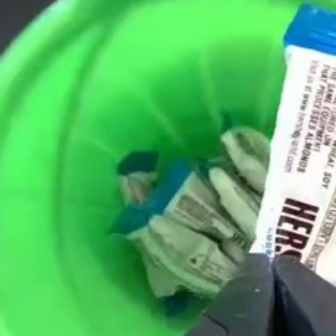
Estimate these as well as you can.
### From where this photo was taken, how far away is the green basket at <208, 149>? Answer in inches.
9.8in.

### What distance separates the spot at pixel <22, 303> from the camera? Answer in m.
Its depth is about 0.180m.

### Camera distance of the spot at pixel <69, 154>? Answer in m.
Looks like 0.217m.

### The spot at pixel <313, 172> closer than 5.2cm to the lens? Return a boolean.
False

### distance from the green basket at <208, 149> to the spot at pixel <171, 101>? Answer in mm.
40mm

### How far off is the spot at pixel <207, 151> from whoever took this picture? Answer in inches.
Around 9.8in.

